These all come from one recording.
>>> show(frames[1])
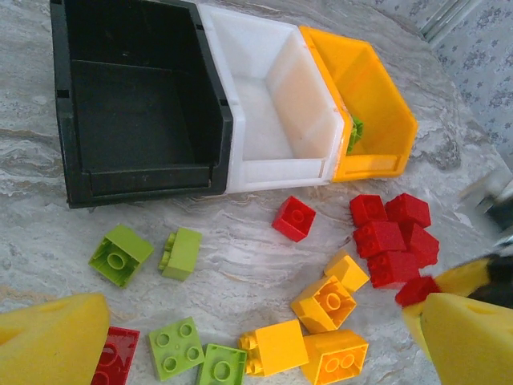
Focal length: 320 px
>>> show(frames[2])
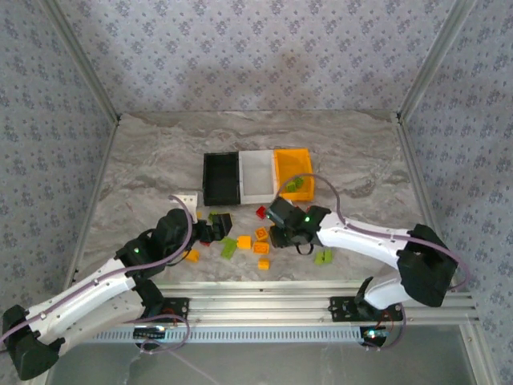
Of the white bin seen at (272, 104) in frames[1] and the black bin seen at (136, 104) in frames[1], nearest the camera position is the black bin.
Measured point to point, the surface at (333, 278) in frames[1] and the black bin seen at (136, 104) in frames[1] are 25.0 cm apart.
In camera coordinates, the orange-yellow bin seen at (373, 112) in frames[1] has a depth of 42.1 cm.
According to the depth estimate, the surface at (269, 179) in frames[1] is 29.6 cm from the camera.
